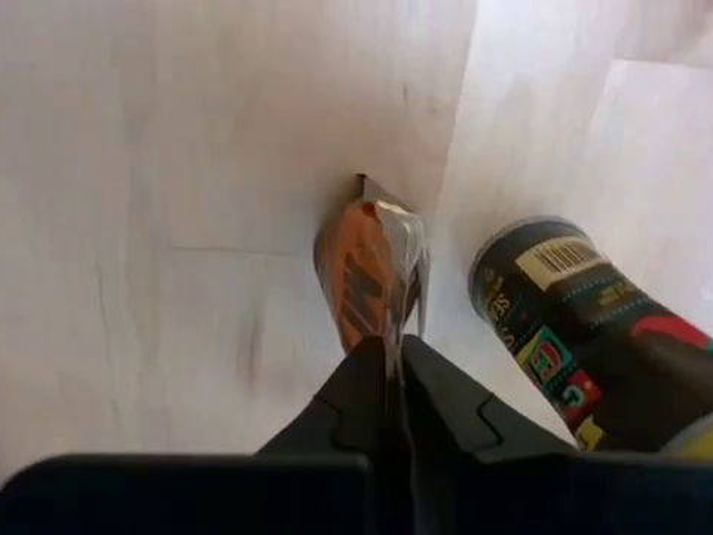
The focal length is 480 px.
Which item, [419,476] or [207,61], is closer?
[419,476]

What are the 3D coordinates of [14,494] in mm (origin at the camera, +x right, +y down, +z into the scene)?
(-26, 17, 35)

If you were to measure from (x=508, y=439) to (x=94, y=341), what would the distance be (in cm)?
16.5

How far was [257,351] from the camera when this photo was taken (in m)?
0.187

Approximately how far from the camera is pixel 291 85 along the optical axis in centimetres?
14.5

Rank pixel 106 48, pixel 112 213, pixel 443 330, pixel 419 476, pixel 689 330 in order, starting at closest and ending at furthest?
pixel 419 476 → pixel 689 330 → pixel 106 48 → pixel 112 213 → pixel 443 330

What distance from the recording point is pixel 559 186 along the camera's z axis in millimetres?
170

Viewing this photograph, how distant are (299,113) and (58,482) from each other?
131 mm

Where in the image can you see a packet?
[369, 275]

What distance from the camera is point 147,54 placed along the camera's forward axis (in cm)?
13.7

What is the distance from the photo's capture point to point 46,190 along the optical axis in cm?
15.0

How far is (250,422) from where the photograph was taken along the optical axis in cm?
20.2

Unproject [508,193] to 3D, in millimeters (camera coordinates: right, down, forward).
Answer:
(53, -26, 170)

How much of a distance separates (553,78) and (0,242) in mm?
188

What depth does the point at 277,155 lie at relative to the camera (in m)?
0.154

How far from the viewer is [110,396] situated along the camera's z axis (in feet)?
0.617

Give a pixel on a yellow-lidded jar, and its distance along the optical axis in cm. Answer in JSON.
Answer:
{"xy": [606, 349], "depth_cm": 11.7}

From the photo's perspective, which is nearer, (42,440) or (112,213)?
(112,213)

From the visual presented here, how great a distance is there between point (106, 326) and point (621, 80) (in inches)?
7.74
